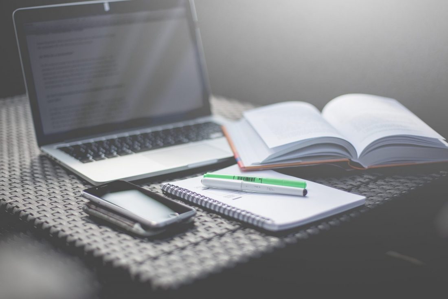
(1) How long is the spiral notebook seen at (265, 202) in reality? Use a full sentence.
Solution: The physical length of the spiral notebook seen at (265, 202) comes to roughly 8.3 in.
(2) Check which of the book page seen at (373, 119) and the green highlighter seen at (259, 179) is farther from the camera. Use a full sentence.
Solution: Between the book page seen at (373, 119) and the green highlighter seen at (259, 179), the more distant from the lens is the book page.
